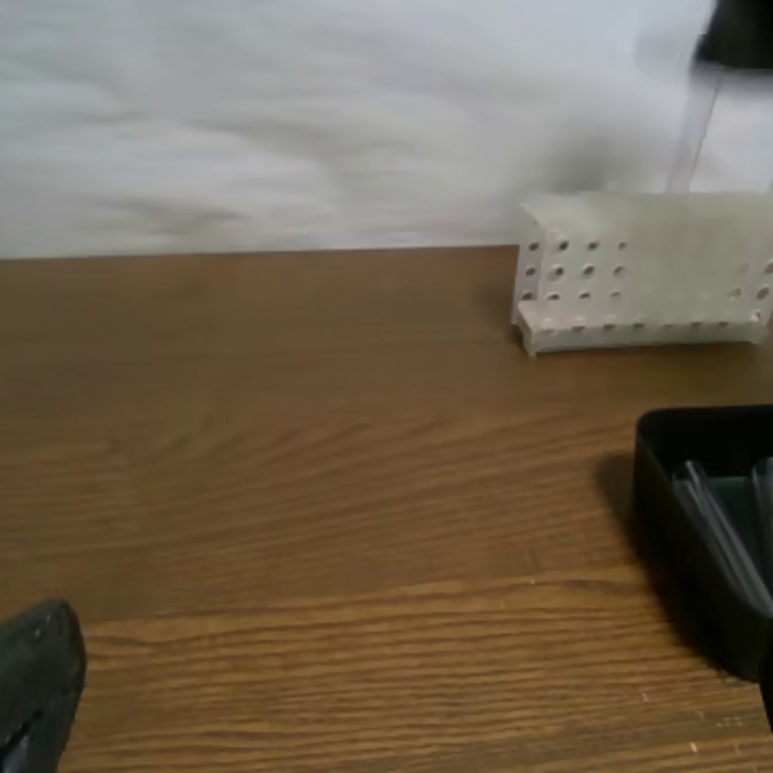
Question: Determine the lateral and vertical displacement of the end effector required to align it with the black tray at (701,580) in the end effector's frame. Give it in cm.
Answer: Right by 11.3 centimetres; down by 12.4 centimetres

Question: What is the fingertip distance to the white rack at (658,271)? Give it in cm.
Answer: Around 41.7 centimetres

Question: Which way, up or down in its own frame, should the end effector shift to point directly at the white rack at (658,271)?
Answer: Down

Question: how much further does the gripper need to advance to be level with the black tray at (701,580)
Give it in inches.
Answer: Around 6.1 inches

